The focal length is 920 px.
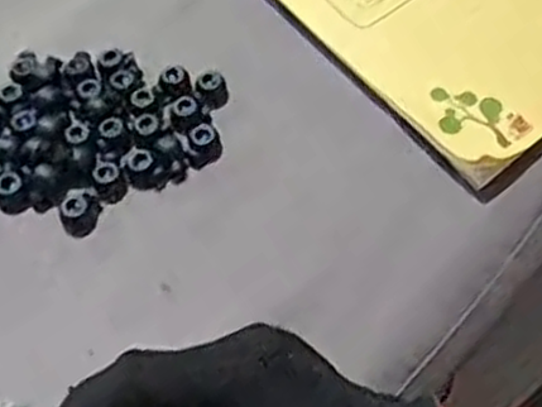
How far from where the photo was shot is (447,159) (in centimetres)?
44.1

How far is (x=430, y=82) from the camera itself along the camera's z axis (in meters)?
0.459

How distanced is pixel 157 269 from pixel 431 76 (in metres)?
0.166

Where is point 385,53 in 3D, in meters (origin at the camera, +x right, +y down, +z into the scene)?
(0.060, -0.077, 0.467)

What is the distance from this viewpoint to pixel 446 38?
1.557ft

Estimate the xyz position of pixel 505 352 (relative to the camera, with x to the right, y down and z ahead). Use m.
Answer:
(0.218, 0.136, 0.850)

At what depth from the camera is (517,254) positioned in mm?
430

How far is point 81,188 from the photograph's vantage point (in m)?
0.445

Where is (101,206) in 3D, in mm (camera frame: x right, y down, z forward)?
(-78, 0, 444)

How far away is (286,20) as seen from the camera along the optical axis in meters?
0.493

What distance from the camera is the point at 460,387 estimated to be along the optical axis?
87.8 cm

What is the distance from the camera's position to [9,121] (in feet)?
1.524

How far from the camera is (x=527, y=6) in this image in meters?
0.483

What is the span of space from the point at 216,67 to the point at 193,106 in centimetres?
3.7
